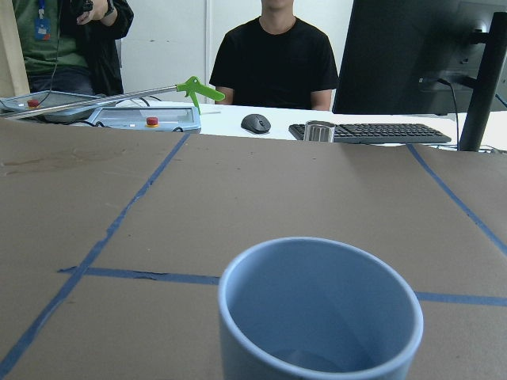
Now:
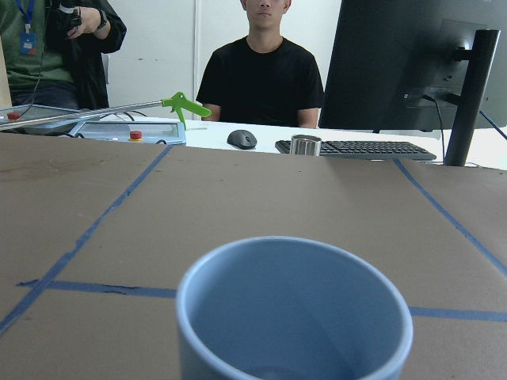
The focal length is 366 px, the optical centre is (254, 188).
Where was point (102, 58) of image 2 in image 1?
[115, 42]
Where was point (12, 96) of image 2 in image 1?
[29, 82]
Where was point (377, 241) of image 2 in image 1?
[389, 229]
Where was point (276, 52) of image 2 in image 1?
[289, 33]
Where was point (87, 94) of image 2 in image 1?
[101, 78]
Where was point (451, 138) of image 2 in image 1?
[466, 122]
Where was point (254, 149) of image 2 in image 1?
[268, 133]
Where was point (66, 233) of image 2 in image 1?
[97, 222]
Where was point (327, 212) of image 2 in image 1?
[341, 200]
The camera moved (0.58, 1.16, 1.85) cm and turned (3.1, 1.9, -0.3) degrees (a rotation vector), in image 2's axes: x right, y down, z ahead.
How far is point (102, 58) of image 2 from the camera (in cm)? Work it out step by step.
In image 1: (115, 42)
Lens distortion: small
Corrected for the turn = (115, 42) rotated by (-3.1, -1.9, 0.3) degrees = (105, 62)
Shift in y = 62 − 58 = 4 px, too small to triangulate
Depth ≈ 174.9 cm
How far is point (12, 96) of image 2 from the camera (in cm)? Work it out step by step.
In image 1: (29, 82)
Lens distortion: small
Corrected for the turn = (29, 82) rotated by (-3.1, -1.9, 0.3) degrees = (16, 100)
Shift in x = 16 − 12 = 4 px, too small to triangulate
Depth ≈ 143.7 cm
